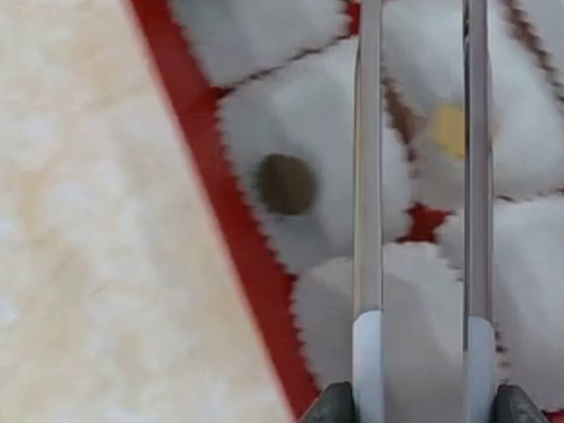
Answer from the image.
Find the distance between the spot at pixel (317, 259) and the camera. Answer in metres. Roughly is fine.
Its depth is about 0.32 metres.

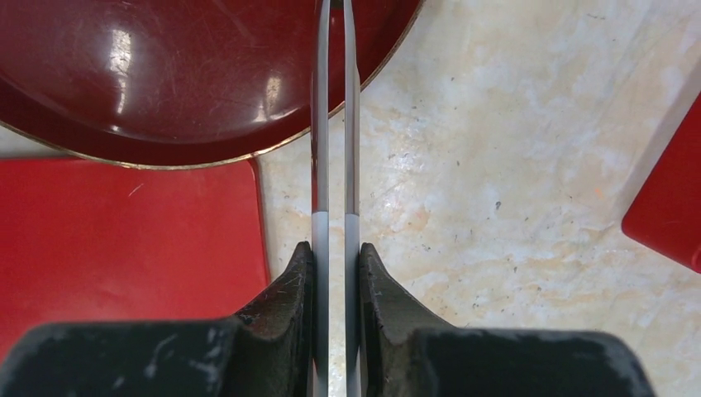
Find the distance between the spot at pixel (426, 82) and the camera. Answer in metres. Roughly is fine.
Its depth is about 0.22 metres.

